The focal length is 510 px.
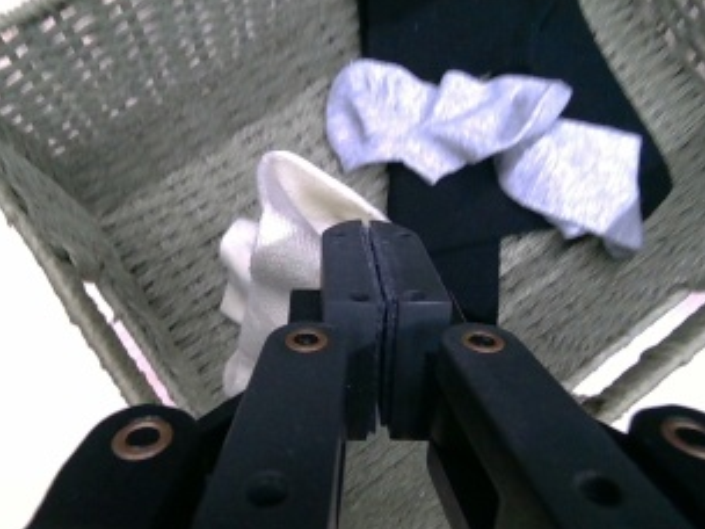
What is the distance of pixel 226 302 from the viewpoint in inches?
11.11

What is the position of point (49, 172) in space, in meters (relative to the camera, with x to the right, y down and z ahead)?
(-0.154, -0.047, 0.249)

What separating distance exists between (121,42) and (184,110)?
7.1 centimetres

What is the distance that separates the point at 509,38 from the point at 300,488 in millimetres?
336

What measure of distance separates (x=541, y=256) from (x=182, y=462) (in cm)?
29.5

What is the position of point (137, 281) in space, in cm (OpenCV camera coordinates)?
(-12.3, 1.0, 28.2)

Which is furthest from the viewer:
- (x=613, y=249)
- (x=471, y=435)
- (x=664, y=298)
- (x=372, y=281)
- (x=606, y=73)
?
(x=606, y=73)

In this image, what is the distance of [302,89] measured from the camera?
1.025ft

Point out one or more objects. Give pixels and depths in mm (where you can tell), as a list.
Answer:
- cream sock (288, 235)
- black cloth (467, 31): 323 mm
- grey sock (490, 135): 282 mm

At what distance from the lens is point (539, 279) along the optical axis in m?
0.315

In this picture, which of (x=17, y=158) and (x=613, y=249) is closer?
(x=17, y=158)

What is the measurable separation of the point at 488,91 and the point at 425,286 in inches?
10.13

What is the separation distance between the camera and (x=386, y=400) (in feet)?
0.299

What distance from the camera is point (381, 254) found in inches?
4.29

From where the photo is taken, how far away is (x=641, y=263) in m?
0.323

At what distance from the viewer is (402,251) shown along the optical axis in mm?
110

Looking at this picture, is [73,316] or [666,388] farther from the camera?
[666,388]

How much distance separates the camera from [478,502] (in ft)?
0.238
